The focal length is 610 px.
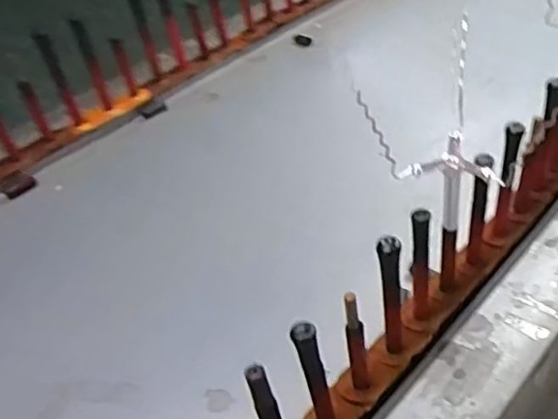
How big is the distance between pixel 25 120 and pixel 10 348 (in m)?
0.349

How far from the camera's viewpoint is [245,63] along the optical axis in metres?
1.175

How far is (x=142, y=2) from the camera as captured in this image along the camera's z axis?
106.3 cm

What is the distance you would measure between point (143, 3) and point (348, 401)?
2.429 feet

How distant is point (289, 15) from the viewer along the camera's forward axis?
125.7cm

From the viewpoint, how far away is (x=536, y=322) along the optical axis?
2.037 ft

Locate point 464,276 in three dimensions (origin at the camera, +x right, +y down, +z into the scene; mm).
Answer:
(203, 73, 644)

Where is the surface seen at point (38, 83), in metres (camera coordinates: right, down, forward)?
(-0.313, -0.159, 0.960)

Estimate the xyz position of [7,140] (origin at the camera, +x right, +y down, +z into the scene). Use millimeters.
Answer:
(-363, -84, 973)

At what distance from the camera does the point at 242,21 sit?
120.8 cm

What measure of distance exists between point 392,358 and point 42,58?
25.66 inches

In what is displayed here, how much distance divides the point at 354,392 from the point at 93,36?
688 millimetres

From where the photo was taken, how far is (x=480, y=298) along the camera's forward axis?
2.158 ft

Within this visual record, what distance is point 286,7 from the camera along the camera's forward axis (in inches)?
49.44

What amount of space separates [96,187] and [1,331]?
0.260 meters

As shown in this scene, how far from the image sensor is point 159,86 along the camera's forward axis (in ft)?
3.644

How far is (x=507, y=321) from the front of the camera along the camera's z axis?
630 mm
